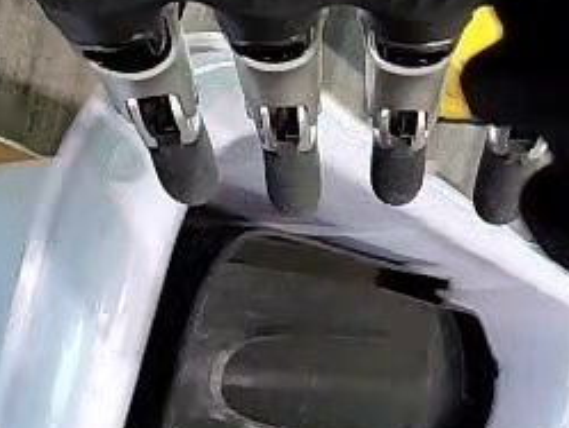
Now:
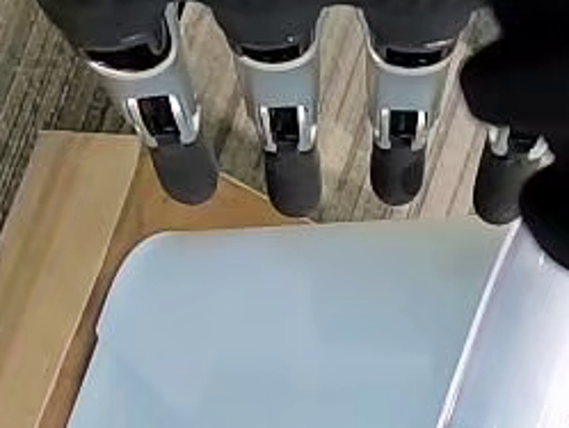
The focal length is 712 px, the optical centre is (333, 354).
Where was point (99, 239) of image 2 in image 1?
out of view
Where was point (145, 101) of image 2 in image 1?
on the gripper
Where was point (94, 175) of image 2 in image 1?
out of view
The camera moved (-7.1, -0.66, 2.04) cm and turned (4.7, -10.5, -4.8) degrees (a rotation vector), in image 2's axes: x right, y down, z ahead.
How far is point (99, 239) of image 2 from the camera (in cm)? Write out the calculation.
Match in image 1: out of view, so can't triangulate
Estimated depth ≈ 42.0 cm
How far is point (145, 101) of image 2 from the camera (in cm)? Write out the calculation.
Match in image 1: it moves with the camera, so can't triangulate
Estimated depth ≈ 13.9 cm
